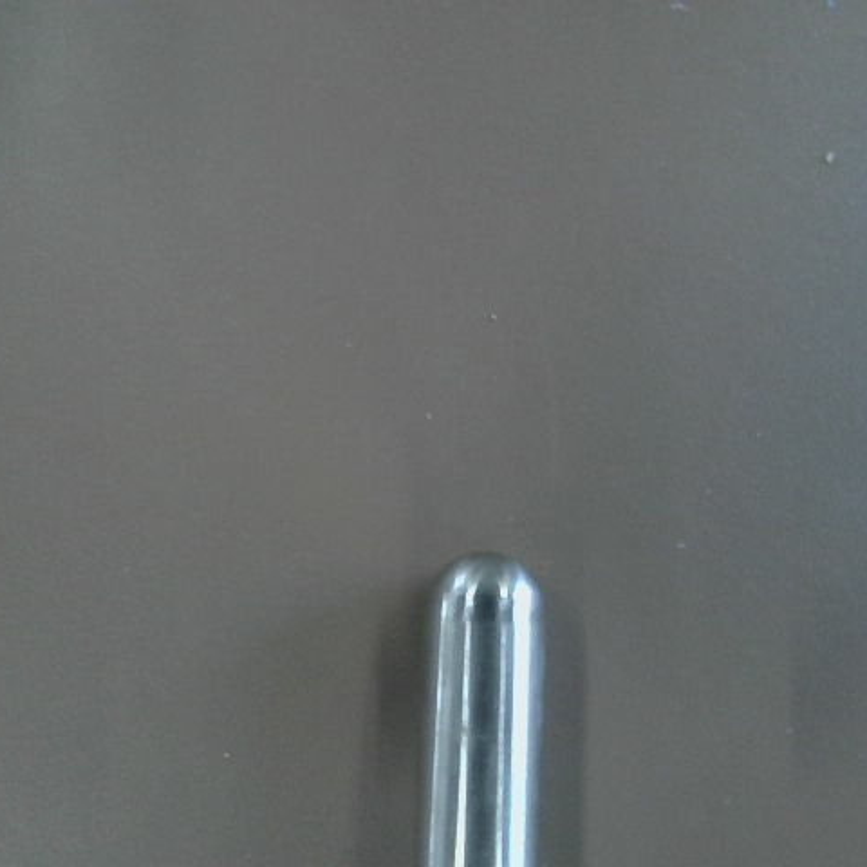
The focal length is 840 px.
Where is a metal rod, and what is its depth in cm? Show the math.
Position in the image: (484, 696)
Endpoints: (428, 709), (540, 713)
Apparent span = √((540 − 428)² + (713 − 709)²) = 112 px
Actual span ≈ 2.2 cm
Depth = focal length × actual span / apparent span = 840 × 2.2 / 112 = 16.5 cm
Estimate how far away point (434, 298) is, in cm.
19.1
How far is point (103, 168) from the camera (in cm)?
19.6
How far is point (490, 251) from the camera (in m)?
0.192
